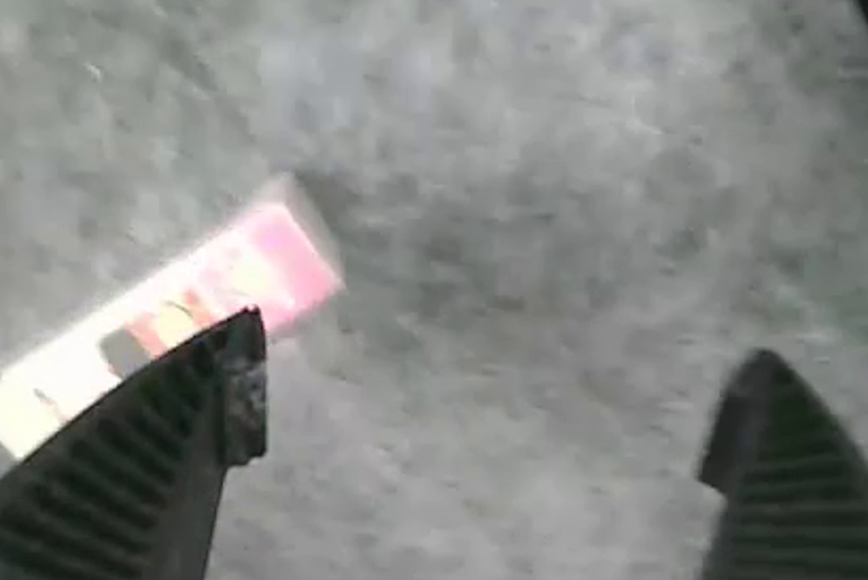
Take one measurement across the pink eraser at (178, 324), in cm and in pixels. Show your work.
True size ≈ 6.5 cm
Endpoints: (3, 448), (321, 224)
Size in the image = sqrt((321 - 3)^2 + (448 - 224)^2) = 389 px
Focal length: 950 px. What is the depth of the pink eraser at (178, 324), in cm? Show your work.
Distance from the camera = focal length * true size / size in the image = 950 * 6.5 / 389 = 15.9 cm
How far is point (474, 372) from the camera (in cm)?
16.0
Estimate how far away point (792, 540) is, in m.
0.091
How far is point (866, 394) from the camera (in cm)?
16.1
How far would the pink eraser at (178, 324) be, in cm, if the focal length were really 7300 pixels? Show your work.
Distance from the camera = focal length * true size / size in the image = 7300 * 6.5 / 389 = 122.0 cm
